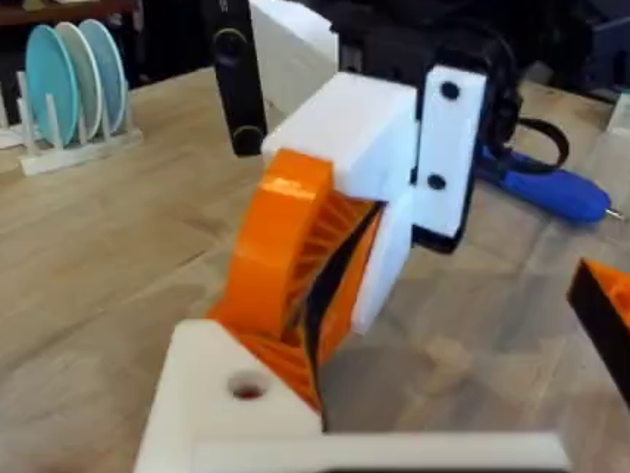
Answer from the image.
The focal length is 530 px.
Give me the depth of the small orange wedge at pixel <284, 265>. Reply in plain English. The camera sees the small orange wedge at pixel <284, 265> at a depth of 13.5 centimeters.
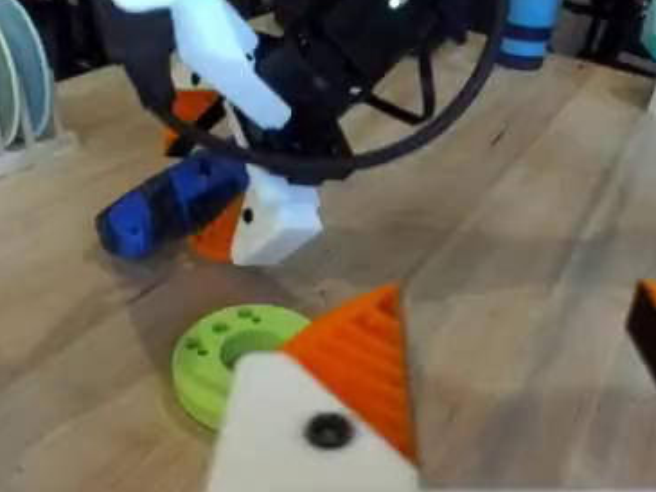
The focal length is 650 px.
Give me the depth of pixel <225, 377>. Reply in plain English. The camera sees pixel <225, 377> at a depth of 35.2 centimeters.
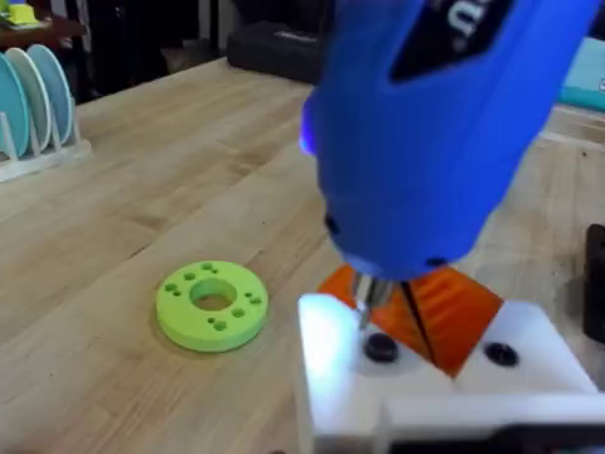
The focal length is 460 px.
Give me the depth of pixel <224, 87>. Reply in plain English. The camera sees pixel <224, 87> at a depth of 81.2 centimeters.
